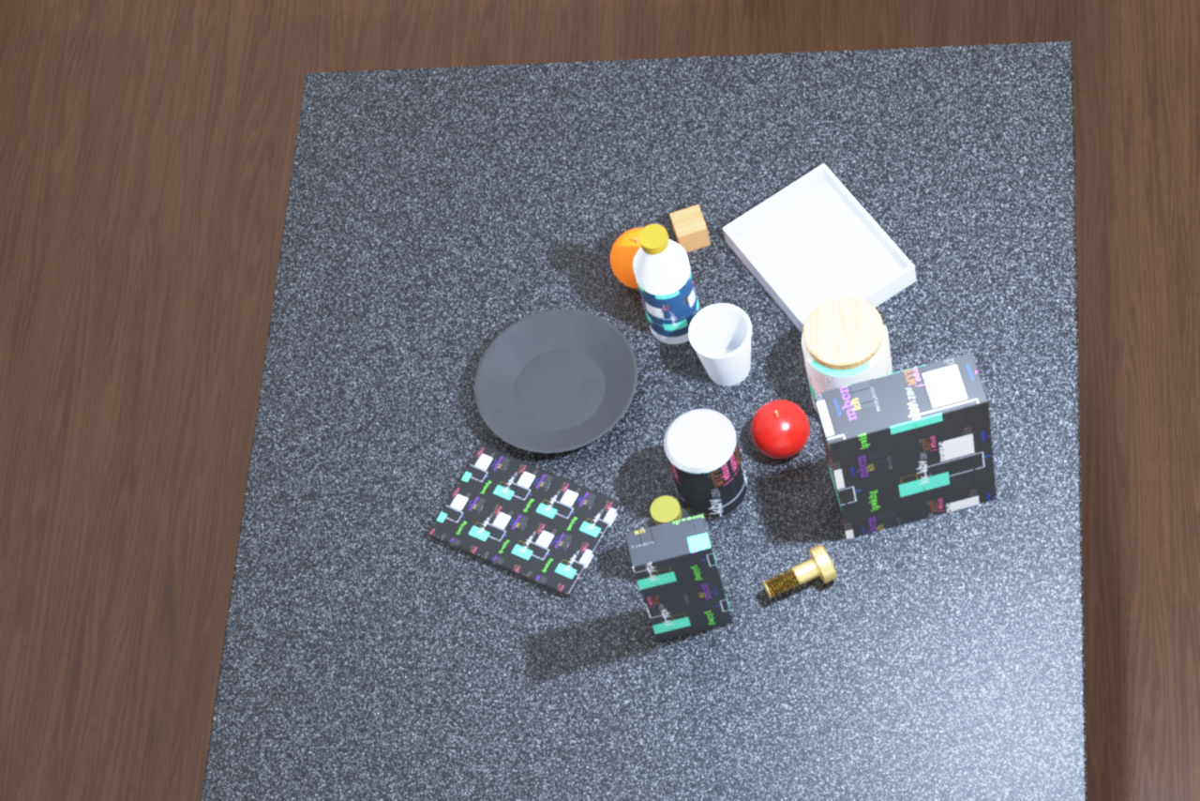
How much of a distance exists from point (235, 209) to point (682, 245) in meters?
1.080

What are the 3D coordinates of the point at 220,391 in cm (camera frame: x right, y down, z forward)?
(-51.7, -1.2, 378.7)

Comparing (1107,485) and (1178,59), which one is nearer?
(1107,485)

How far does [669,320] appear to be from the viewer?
2959 mm

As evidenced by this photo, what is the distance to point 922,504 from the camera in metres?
2.824

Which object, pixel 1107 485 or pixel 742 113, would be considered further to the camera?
pixel 1107 485

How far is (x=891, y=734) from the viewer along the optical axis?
9.000 feet

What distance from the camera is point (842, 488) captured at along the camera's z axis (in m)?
2.759

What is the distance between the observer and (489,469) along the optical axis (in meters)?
2.953

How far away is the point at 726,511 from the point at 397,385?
0.406 meters

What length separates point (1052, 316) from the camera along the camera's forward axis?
2945 millimetres

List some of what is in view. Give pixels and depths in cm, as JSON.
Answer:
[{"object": "cup", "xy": [723, 342], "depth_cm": 297.6}, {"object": "box", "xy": [679, 577], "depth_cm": 272.0}]

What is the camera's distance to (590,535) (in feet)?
9.499

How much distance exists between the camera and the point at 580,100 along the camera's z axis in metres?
3.183

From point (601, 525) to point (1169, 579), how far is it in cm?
88.3

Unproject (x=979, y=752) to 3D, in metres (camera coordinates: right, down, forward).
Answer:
(0.371, 0.345, 2.719)

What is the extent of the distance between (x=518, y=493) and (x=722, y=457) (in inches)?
9.89

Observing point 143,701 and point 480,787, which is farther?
point 143,701
